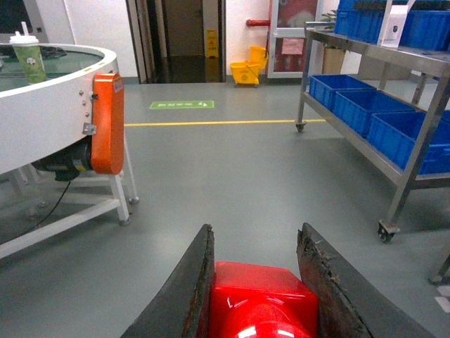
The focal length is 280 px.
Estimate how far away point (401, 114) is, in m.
1.639
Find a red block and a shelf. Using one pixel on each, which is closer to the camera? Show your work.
Red block: at (260, 298), depth ≈ 7.7 cm
Shelf: at (418, 141), depth ≈ 120.8 cm
Comparison: 7.7 < 120.8
Closer to the camera: red block
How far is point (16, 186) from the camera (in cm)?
151.9
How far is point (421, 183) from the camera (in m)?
1.309
